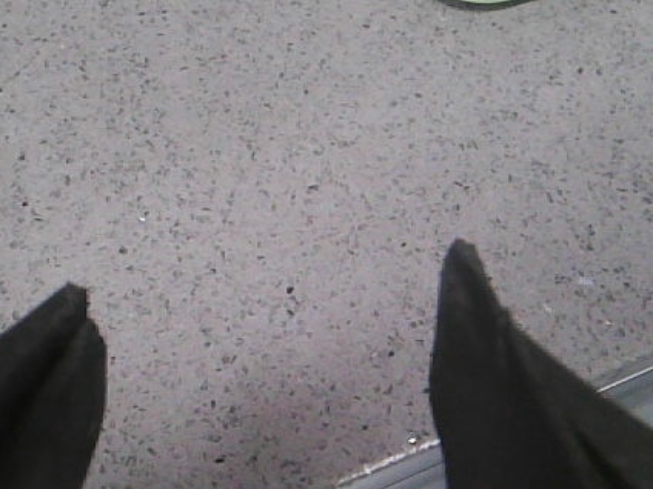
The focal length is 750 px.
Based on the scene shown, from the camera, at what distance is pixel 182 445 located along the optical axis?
0.778 ft

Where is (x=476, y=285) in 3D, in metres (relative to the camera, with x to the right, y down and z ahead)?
(0.021, 0.006, 0.110)

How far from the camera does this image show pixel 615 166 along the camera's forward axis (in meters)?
0.296

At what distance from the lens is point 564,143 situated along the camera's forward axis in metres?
0.298

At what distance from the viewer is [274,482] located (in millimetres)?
236

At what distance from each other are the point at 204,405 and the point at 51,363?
6.08 inches

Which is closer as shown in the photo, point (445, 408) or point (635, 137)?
point (445, 408)

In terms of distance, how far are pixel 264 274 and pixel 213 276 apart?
0.058 ft

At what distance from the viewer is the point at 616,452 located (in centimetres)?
7.8

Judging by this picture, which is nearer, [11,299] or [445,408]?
[445,408]

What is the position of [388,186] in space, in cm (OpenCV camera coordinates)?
(2.3, -2.2, 28.3)

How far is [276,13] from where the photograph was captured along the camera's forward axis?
31.2 centimetres

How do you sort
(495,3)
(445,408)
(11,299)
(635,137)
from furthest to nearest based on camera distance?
(495,3), (635,137), (11,299), (445,408)

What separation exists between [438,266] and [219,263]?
7.7cm

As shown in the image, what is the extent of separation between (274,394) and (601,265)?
12.5 centimetres

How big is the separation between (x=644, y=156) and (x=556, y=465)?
0.800ft

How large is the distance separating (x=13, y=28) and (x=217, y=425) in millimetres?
180

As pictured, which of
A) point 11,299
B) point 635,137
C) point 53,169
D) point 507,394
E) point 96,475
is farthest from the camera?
point 635,137

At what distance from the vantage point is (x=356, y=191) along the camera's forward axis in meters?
0.280

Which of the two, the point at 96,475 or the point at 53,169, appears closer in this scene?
the point at 96,475

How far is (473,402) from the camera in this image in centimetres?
10.6

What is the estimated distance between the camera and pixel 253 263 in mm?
265

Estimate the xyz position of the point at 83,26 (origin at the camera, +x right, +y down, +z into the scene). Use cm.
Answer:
(-10.0, -8.9, 30.0)
